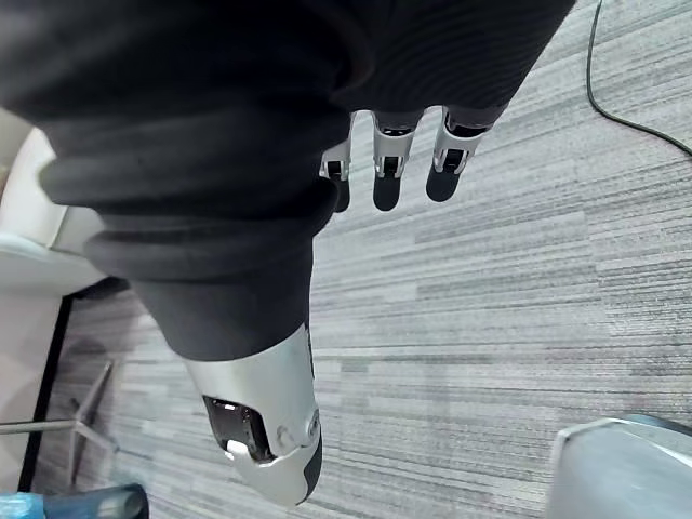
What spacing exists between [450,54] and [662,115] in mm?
673

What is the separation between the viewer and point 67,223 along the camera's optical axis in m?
1.025

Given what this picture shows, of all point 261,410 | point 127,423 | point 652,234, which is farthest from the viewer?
point 127,423

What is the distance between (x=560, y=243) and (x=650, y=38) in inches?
15.16

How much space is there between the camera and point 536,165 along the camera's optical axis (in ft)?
1.876

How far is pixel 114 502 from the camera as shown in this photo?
0.889 meters

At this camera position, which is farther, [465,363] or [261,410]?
[465,363]

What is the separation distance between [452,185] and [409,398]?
1.589 ft

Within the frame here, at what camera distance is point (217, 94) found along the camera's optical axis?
0.041 m

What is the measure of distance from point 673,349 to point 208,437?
92.8 centimetres

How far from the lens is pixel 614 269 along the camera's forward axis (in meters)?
0.478

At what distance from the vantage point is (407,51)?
61 millimetres

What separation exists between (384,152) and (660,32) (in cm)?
71.8

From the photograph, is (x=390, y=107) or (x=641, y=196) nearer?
(x=390, y=107)

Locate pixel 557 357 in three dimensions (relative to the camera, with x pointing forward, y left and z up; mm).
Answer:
(486, -326, -127)

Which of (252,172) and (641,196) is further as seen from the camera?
(641,196)

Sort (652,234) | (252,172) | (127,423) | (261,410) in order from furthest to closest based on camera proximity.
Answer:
(127,423) > (652,234) > (261,410) > (252,172)

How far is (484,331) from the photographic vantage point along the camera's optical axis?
0.544m

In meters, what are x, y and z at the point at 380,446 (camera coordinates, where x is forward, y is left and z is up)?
(0.587, -0.075, -0.313)

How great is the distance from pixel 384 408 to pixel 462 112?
1.920ft

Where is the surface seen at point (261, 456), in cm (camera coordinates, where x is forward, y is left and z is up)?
(7.2, 1.7, -4.1)

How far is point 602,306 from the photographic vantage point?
0.475 meters

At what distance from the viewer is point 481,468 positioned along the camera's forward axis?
49.7 centimetres
